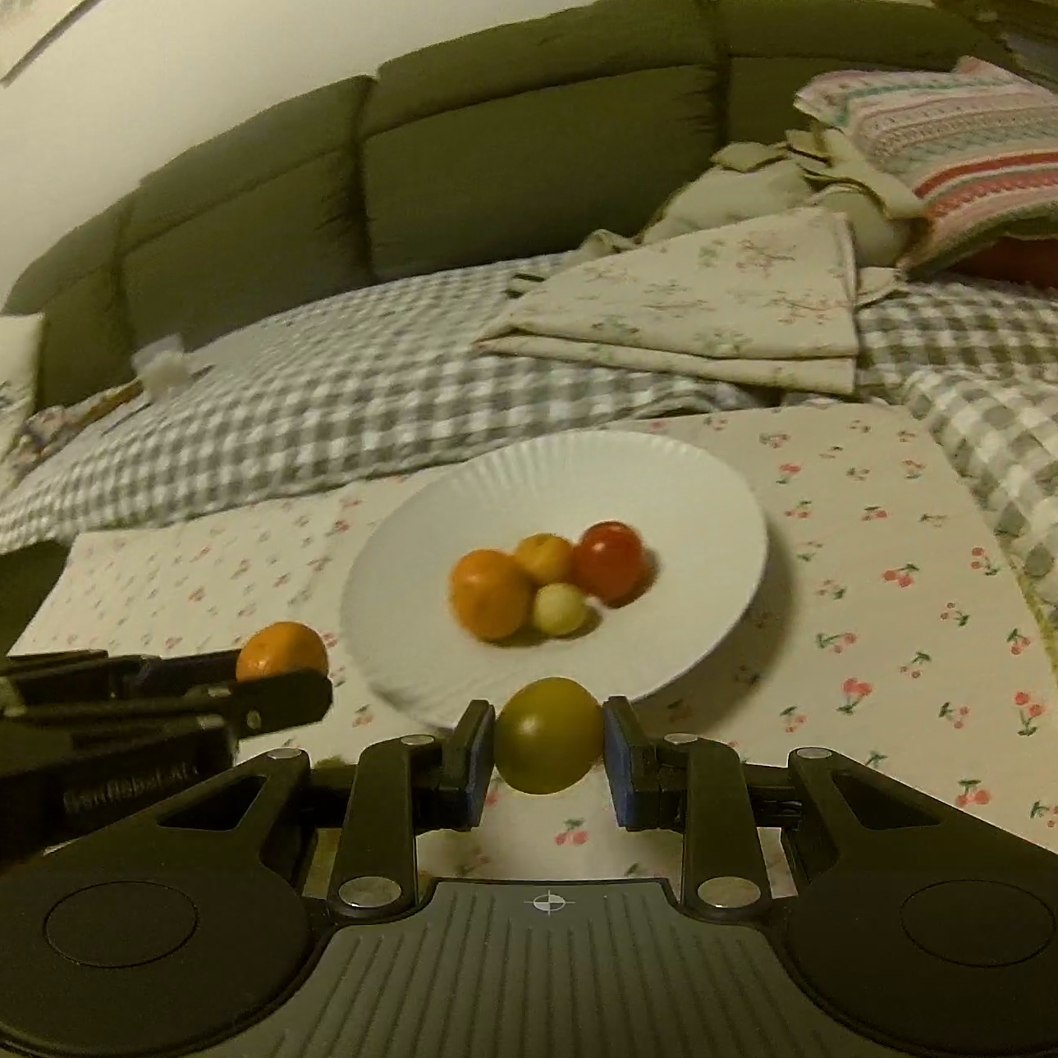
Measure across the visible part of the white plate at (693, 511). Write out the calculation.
Real span ≈ 20.8 cm
Opposite edges: (342, 606), (767, 539)
Apparent span = √((767 - 342)² + (606 - 539)²) = 430 px
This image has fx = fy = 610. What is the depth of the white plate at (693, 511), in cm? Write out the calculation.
Distance from the camera = focal length · real span / apparent span = 610 · 20.8 / 430 = 29.5 cm
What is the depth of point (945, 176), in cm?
37.5
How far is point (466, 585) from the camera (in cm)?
28.3
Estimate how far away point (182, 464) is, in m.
0.508
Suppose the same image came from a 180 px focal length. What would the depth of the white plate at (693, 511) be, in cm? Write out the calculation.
Distance from the camera = focal length · real span / apparent span = 180 · 20.8 / 430 = 8.7 cm
